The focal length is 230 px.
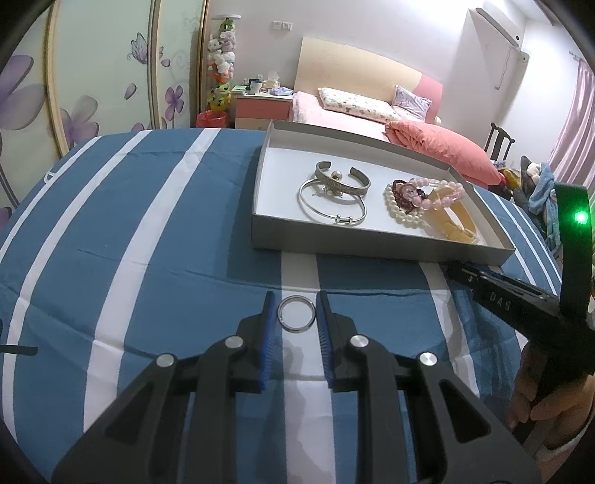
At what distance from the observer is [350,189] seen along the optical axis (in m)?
0.23

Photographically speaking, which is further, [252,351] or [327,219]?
[327,219]

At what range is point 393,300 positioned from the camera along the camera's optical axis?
16.5cm

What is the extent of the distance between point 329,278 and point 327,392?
0.08 meters

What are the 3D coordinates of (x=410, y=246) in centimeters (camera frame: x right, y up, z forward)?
(9.6, -0.3, 17.7)

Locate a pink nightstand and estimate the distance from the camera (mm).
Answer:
[260,108], 1590 mm

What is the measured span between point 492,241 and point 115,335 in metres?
0.43

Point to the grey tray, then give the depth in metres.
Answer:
(371, 242), 0.172 metres

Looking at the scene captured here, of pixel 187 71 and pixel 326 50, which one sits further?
pixel 326 50

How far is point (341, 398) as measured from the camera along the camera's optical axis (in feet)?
0.37

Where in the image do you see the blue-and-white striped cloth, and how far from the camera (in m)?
(148,242), 0.161 m

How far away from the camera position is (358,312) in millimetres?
154

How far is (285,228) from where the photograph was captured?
15.9 cm

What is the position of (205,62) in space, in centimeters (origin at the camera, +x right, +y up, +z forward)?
(-78.0, 153.4, 137.6)

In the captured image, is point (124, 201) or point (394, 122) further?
point (394, 122)

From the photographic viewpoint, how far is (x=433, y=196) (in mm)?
243

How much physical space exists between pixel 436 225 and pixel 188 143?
349mm

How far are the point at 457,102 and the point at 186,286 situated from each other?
9.629 feet

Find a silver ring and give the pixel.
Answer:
(296, 313)

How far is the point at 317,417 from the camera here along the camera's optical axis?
102mm

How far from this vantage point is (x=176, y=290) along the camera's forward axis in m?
0.14
